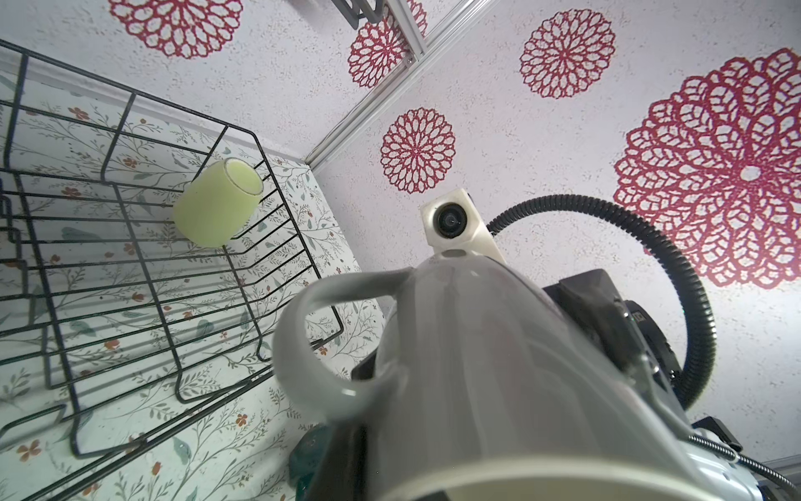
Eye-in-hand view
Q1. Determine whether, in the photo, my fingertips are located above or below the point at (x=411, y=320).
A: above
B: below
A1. B

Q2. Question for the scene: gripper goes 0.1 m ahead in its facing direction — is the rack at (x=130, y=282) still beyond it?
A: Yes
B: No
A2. A

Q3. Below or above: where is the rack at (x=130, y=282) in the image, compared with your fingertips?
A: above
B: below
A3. A

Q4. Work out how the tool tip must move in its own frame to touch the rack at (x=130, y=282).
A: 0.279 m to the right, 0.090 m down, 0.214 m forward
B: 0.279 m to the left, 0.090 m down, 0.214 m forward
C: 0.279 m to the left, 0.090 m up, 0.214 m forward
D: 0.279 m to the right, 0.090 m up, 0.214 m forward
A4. B

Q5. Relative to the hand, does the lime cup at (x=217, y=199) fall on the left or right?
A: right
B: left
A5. B

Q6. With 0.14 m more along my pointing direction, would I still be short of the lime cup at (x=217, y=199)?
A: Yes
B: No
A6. A

